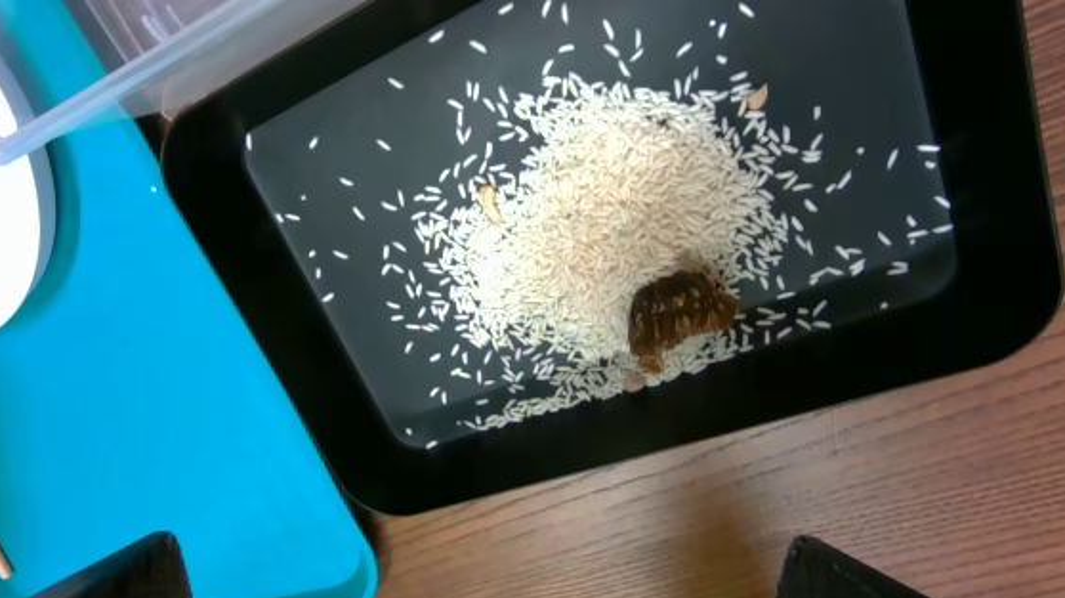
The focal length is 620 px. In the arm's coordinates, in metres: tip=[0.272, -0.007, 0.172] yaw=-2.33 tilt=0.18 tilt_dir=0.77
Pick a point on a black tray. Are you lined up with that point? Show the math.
Black tray: at (970, 318)
Spot straight below the gripper: (557, 255)
Offset right in the image ≈ 0.147 m
Offset up in the image ≈ -0.010 m
Image right, in the arm's axes = (cos(yaw), sin(yaw)) = (cos(-2.33), sin(-2.33)) = (-0.688, -0.725)
Image up, in the arm's axes = (-sin(yaw), cos(yaw)) = (0.725, -0.688)
Move = offset right × image right + offset up × image up = 0.147 × (-0.688, -0.725) + (-0.010) × (0.725, -0.688) = (-0.108, -0.100) m
Target = tip + move = (0.272, -0.007) + (-0.108, -0.100) = (0.164, -0.107) m
Length of the move = √((-0.108)² + (-0.100)²) = 0.147 m
Lined up (within 0.02 m)? 0.147 ≥ 0.02, so no
